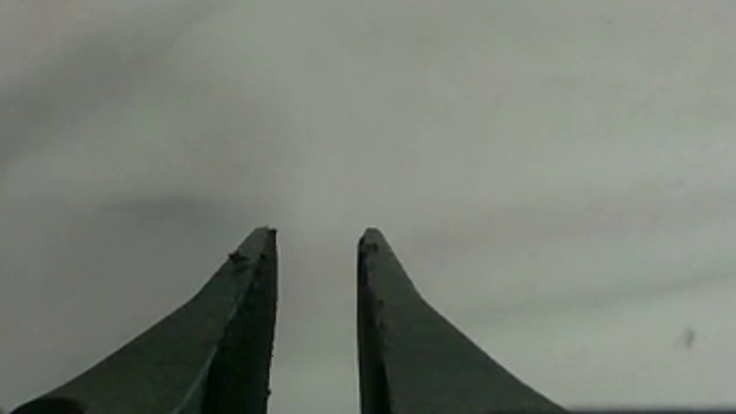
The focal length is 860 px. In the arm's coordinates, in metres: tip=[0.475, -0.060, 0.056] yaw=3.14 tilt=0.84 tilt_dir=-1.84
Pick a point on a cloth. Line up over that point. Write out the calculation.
Cloth: at (14, 58)
Going straight down, the gripper lands at: (262, 250)
Error right in the image ≈ -0.051 m
Error up in the image ≈ 0.041 m
Image right, in the arm's axes = (cos(yaw), sin(yaw)) = (cos(3.14), sin(3.14)) = (-1.000, 0.002)
Image up, in the arm's axes = (-sin(yaw), cos(yaw)) = (-0.002, -1.000)
Move = error right × image right + error up × image up = -0.051 × (-1.000, 0.002) + 0.041 × (-0.002, -1.000) = (0.051, -0.041) m
Goal = tip + move = (0.475, -0.060) + (0.051, -0.041) = (0.526, -0.101) m
Distance to move = √(0.051² + (-0.041)²) = 0.065 m
Lined up before moving (within 0.02 m)? 0.065 ≥ 0.02, so no
